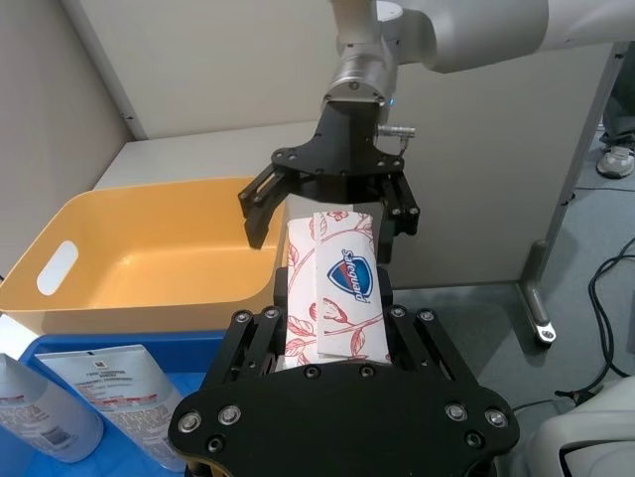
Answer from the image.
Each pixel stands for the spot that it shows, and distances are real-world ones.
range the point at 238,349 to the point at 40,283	41.2 centimeters
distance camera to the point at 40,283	43.6 centimeters
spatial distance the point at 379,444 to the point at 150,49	80.7 centimeters
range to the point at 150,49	71.7 centimeters
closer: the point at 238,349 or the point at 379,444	the point at 379,444
